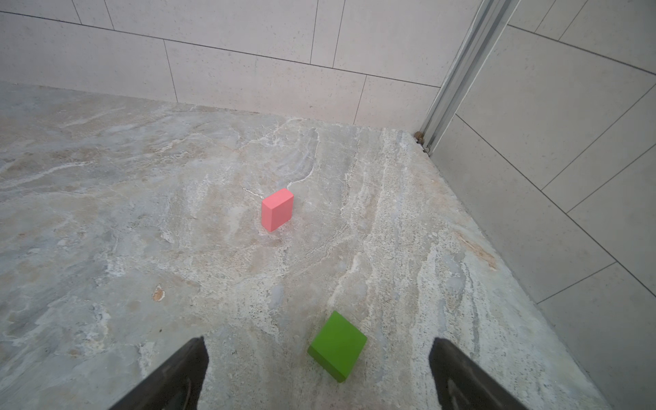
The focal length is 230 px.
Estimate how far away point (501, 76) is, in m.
0.34
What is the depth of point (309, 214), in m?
0.26
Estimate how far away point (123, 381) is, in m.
0.14
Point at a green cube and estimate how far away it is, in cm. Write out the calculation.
Position in the image: (337, 345)
Opposite edges: (318, 333), (356, 360)
Apparent size = sqrt((356 - 318)^2 + (360 - 333)^2) = 47 px
Physical size ≈ 3.0 cm
Depth = focal length * physical size / apparent size = 230 * 3.0 / 47 = 14.7 cm
